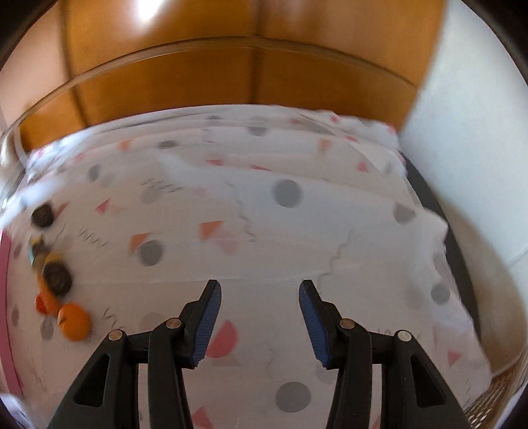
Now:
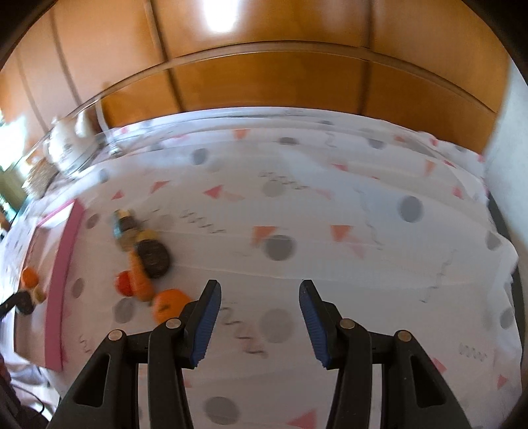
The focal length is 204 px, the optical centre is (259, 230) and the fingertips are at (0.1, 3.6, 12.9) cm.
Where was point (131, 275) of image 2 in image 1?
[42, 296]
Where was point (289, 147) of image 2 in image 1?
[167, 150]
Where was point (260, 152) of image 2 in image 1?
[141, 160]
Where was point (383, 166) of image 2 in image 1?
[265, 153]
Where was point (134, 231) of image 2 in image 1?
[41, 255]
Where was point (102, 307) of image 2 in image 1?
[33, 329]
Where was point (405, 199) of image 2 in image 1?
[279, 184]
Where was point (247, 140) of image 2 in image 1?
[131, 150]
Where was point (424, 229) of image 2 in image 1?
[307, 213]
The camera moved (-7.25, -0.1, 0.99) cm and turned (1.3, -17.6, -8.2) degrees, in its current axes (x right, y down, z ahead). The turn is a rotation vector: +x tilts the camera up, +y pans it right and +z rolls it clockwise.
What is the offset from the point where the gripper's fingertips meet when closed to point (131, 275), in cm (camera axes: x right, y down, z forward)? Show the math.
Same point in image 1: (42, 296)
Lens distortion: too large to triangulate
Depth by eye ≈ 16.4 cm
Right of the camera ≈ -12.4 cm
Down from the camera ≈ 4.3 cm
Offset = (right, down, depth) − fingertips = (-12.4, 4.3, 16.4) − (0.1, 3.6, 12.9) = (-12.5, 0.7, 3.5) cm
Between the fingers? no
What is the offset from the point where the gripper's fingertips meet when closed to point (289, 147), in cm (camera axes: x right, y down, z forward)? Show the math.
Same point in image 1: (167, 150)
Lens distortion: too large to triangulate
Depth by eye ≈ 26.6 cm
Right of the camera ≈ 4.2 cm
Down from the camera ≈ -11.6 cm
Offset = (right, down, depth) − fingertips = (4.2, -11.6, 26.6) − (0.1, 3.6, 12.9) = (4.1, -15.2, 13.7) cm
Between the fingers? no
